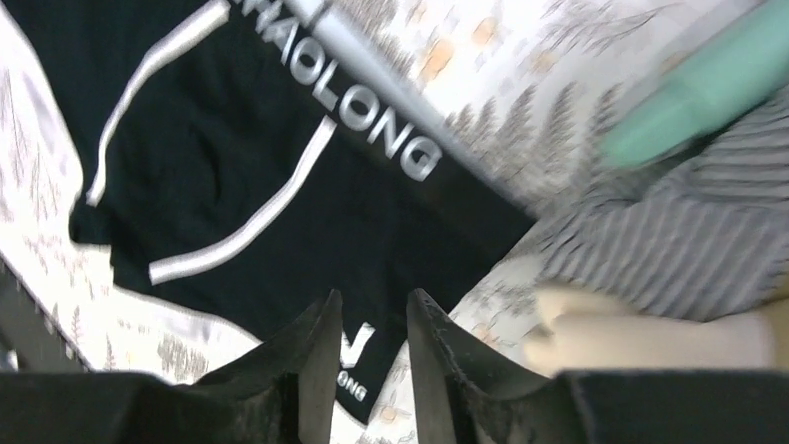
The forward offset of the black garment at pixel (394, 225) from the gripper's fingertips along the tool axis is 0.077 m.
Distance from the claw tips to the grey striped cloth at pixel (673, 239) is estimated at 0.122 m.
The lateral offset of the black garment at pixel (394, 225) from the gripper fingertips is 0.011 m right.
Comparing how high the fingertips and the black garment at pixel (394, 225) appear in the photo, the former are lower.
